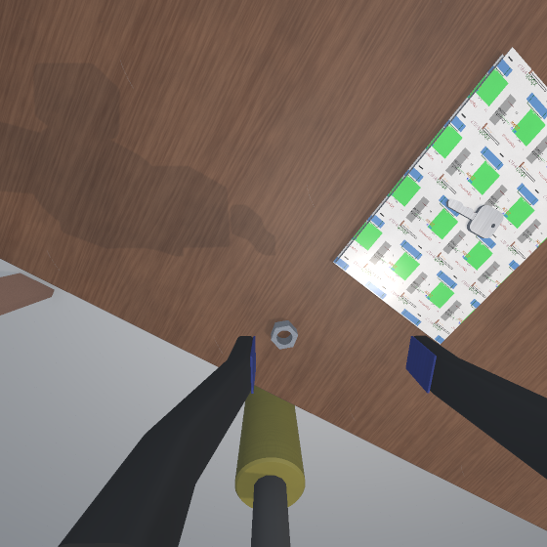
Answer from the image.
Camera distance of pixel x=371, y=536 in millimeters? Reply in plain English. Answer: The depth of pixel x=371, y=536 is 1498 millimetres.
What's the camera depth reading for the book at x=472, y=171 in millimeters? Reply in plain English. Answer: The book at x=472, y=171 has a depth from the camera of 209 millimetres.
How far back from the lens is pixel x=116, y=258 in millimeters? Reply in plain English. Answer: From where the picture was taken, pixel x=116, y=258 is about 230 millimetres away.
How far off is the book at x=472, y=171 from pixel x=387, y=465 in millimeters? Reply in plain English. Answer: The 3D distance between pixel x=387, y=465 and the book at x=472, y=171 comes to 1767 millimetres.
